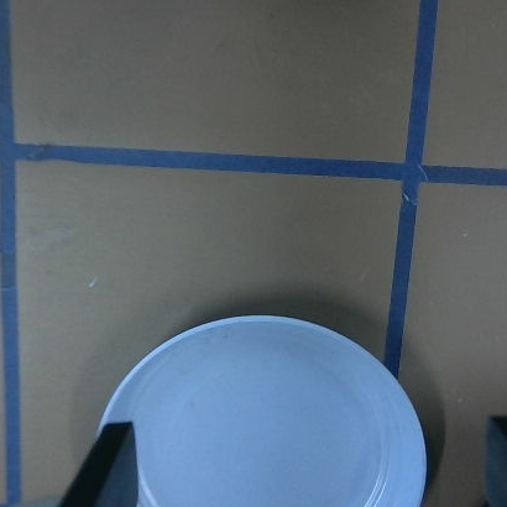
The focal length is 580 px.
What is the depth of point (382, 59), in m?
0.323
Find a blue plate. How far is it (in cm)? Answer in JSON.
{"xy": [262, 424], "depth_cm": 36.3}
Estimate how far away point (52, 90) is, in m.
0.329
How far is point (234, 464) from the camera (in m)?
0.368
